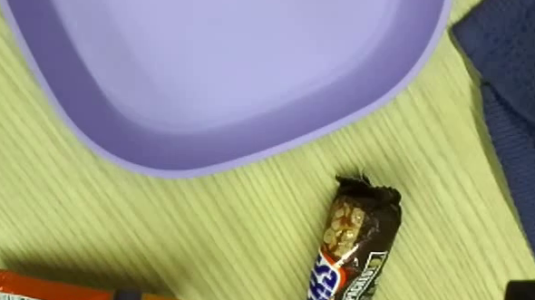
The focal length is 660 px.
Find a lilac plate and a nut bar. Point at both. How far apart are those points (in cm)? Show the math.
Lilac plate: at (223, 33), depth ≈ 31.1 cm
Nut bar: at (364, 221), depth ≈ 30.8 cm
Gap in the image plane ≈ 11.0 cm
Depth gap = 31.1 − 30.8 = 0.3 cm
Straight-line distance = √(gap in the image plane² + depth gap²) = √(11.0² + 0.3²) = 11.0 cm
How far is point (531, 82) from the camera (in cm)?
30.2
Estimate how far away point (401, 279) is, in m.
0.348
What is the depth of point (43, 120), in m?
0.328
